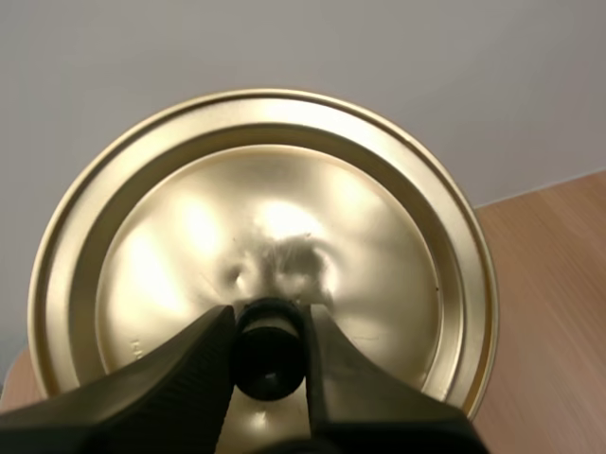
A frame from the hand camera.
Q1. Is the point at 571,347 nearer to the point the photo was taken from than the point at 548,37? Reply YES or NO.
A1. NO

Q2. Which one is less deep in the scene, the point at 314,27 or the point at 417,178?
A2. point at 417,178

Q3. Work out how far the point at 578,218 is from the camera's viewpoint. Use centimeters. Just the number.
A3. 44.3

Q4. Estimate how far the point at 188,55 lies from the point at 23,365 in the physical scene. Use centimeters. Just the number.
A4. 44.0

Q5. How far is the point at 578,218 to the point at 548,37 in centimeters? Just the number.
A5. 25.3

